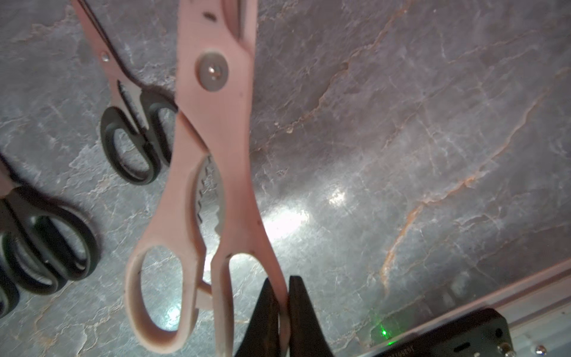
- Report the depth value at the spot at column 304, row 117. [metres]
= 0.144
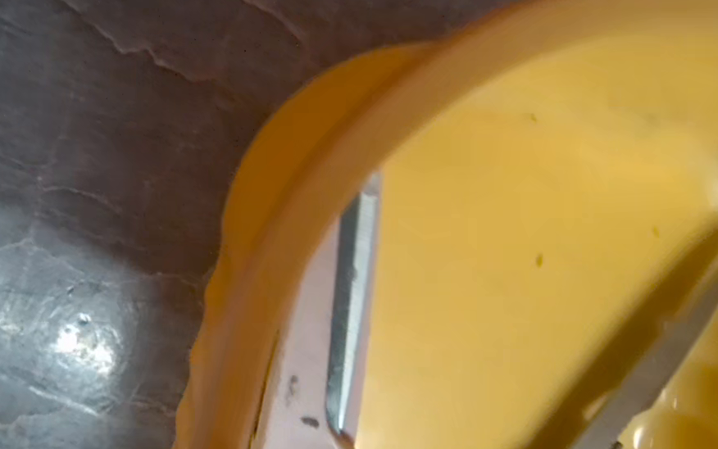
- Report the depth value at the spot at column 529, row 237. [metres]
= 0.160
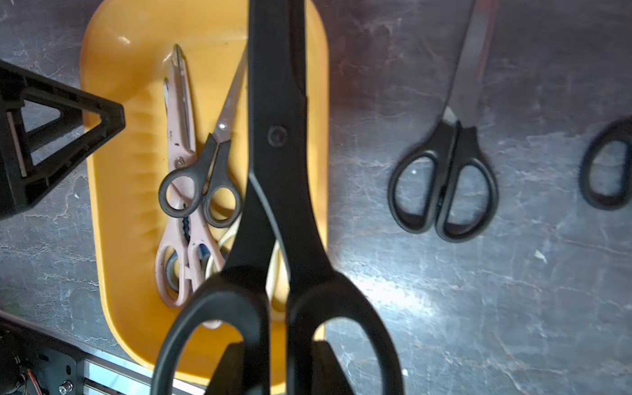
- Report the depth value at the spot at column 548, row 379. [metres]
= 0.241
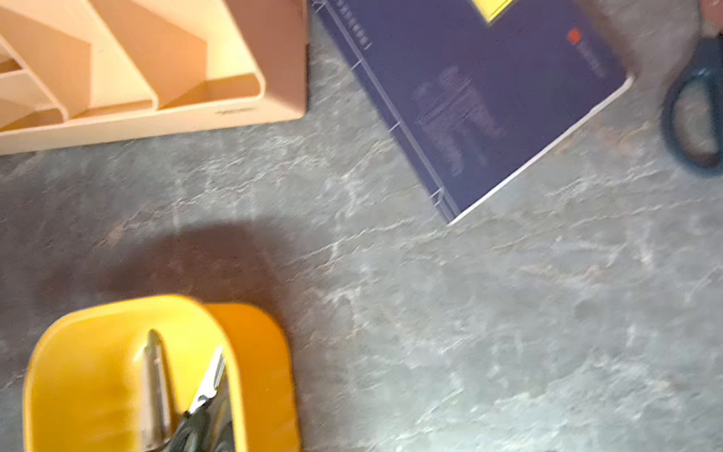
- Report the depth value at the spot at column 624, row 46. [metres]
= 0.231
